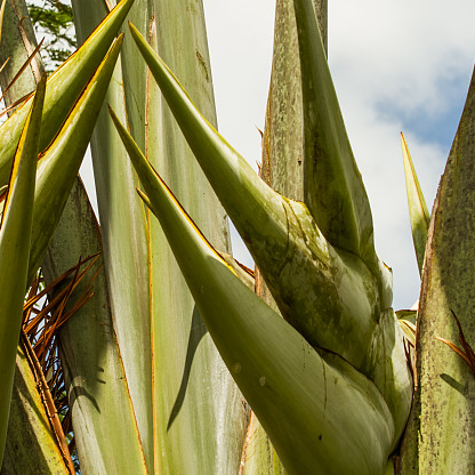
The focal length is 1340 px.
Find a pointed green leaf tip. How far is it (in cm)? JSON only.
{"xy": [299, 257], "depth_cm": 107.5}
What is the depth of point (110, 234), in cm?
143.4
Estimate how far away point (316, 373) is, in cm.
106.5
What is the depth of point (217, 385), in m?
1.301
